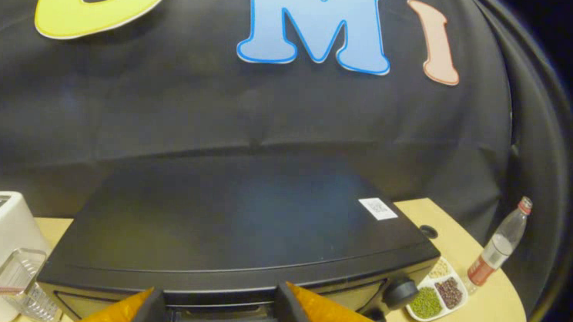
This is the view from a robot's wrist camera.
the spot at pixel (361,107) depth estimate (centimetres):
51
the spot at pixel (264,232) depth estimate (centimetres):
19
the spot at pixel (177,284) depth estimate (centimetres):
12
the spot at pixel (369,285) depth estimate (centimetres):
17
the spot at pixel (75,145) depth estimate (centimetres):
34
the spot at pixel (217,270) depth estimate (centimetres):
14
